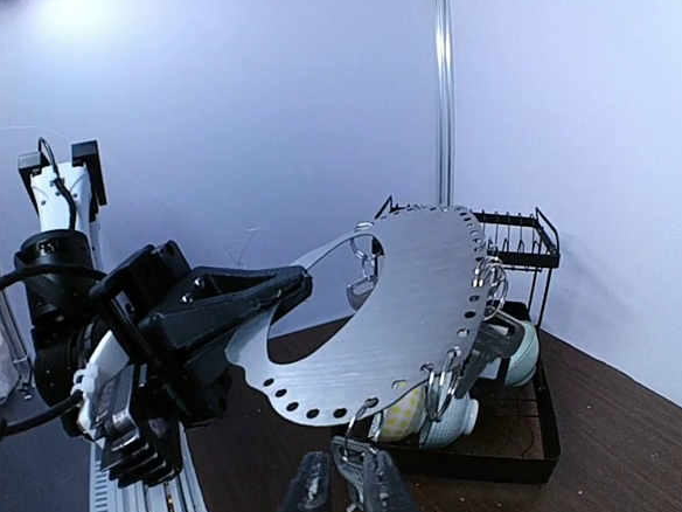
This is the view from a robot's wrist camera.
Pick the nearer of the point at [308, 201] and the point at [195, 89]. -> the point at [195, 89]
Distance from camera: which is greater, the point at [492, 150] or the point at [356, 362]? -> the point at [492, 150]
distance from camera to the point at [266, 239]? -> 31.4 inches
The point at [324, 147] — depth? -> 31.5 inches
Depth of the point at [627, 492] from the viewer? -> 14.0 inches
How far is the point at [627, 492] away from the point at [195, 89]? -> 36.4 inches
